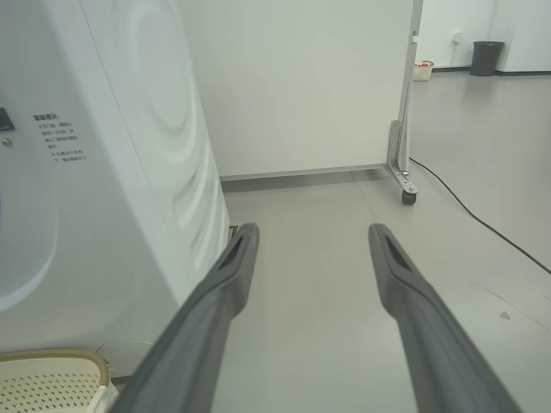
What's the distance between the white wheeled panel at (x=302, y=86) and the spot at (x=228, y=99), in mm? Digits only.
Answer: 217
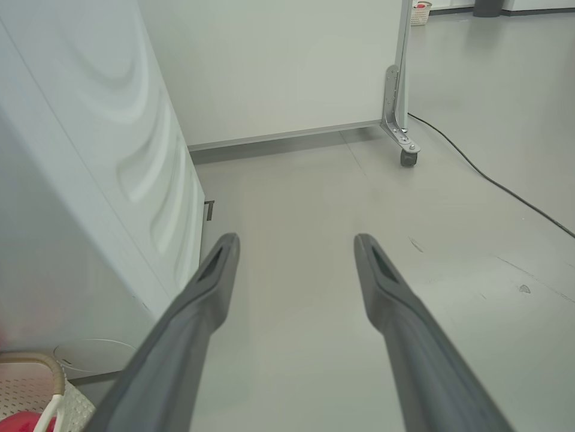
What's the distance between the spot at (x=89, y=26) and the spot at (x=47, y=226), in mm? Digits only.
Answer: 248
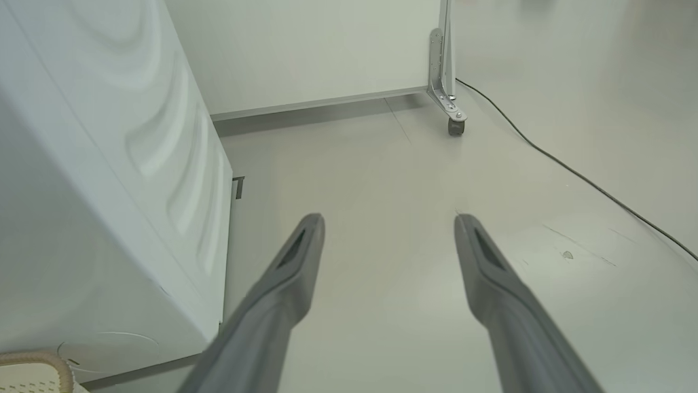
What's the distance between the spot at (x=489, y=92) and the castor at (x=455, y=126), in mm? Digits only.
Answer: 334
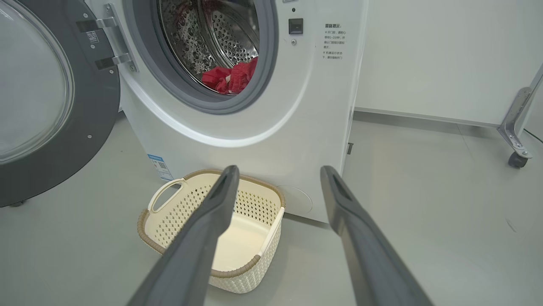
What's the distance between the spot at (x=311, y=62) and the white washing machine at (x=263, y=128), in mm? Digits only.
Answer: 159
